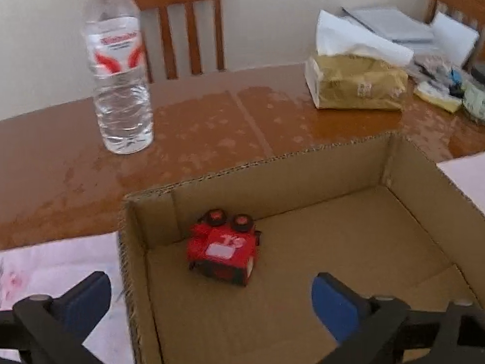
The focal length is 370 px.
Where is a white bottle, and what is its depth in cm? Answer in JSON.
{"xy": [110, 29], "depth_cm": 32.5}
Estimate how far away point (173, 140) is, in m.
0.436
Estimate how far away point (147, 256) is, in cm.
29.2
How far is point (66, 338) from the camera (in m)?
0.075
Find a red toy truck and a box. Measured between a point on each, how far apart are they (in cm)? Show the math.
Red toy truck: pixel (222, 249), depth ≈ 25.9 cm
Box: pixel (364, 212), depth ≈ 31.5 cm
Difference in the image plane ≈ 13.4 cm
Depth difference = 31.5 - 25.9 = 5.6 cm
Straight-line distance = √(difference in the image plane² + depth difference²) = √(13.4² + 5.6²) = 14.5 cm
